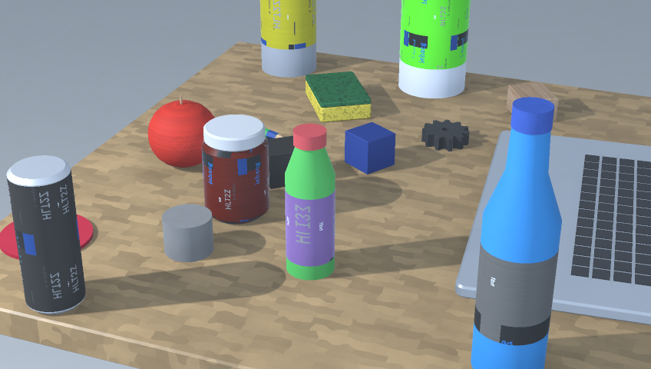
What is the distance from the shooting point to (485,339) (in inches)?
33.03

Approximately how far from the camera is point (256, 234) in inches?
41.77

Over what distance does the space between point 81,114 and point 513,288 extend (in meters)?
3.059

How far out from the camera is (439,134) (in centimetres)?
123.6

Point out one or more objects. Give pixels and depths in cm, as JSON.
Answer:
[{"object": "gear", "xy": [445, 135], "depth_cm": 123.4}, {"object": "bottle", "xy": [519, 249], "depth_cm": 78.9}]

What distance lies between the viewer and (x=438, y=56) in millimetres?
1348

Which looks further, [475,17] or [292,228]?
[475,17]

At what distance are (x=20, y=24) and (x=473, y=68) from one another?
1945mm

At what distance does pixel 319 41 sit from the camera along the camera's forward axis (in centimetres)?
436.1

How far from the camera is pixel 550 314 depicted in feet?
2.737

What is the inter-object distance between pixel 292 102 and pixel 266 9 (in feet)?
0.459

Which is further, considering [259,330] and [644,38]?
[644,38]

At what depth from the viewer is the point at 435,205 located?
1115mm

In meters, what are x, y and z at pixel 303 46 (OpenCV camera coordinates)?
(-0.029, -0.186, 1.425)

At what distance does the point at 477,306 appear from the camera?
2.754 ft

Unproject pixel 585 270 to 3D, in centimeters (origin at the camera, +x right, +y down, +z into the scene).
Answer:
(24.0, 8.0, 97.7)

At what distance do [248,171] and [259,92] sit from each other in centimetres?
35.9

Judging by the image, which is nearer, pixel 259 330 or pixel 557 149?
pixel 259 330
